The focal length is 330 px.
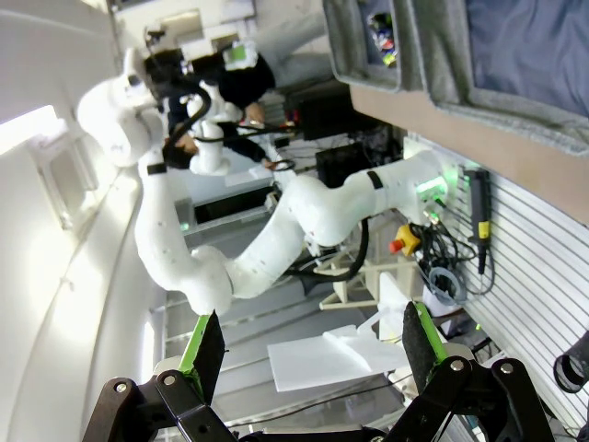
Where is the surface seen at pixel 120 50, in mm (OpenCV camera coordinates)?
(-2719, -2806, 4299)

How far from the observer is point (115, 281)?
2.805 meters

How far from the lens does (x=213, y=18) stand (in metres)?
4.450

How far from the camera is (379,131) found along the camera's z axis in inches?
98.31

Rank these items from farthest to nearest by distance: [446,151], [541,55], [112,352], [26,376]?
[112,352] → [26,376] → [446,151] → [541,55]

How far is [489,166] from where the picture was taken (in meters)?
0.468

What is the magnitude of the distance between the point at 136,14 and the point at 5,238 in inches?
173.64

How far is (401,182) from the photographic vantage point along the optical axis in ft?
2.628

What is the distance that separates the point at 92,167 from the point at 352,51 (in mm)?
3042

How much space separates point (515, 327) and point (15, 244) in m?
2.347

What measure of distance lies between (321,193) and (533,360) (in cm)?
65.7

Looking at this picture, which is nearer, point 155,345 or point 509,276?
point 509,276

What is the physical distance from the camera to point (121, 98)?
1.739 ft

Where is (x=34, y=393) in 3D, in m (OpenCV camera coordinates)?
(-1.378, 0.881, 1.249)

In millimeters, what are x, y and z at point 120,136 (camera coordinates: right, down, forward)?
(-330, -175, 572)

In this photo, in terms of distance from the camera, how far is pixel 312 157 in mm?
3024

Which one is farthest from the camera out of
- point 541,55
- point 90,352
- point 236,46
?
point 90,352

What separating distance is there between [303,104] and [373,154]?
121.5cm

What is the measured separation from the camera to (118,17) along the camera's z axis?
4.046 metres

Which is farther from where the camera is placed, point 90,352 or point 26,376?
point 90,352

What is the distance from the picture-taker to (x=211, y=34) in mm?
4572

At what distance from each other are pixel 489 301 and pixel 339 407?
10.494 feet

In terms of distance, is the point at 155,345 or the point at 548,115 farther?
the point at 155,345
